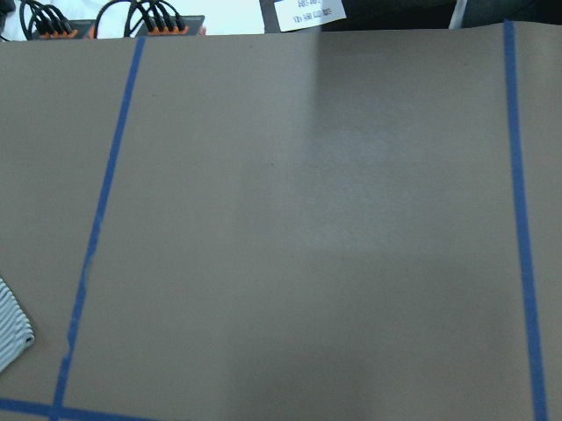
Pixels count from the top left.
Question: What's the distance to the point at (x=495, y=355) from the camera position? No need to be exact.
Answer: roughly 0.32 metres

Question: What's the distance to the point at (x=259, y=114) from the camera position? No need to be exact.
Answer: roughly 0.42 metres

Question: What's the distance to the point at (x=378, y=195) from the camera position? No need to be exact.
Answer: roughly 0.38 metres

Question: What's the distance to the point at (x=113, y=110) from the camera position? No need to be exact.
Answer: roughly 0.45 metres

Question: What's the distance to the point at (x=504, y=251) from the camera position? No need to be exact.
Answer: roughly 0.35 metres

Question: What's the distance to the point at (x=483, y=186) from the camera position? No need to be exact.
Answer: roughly 0.37 metres

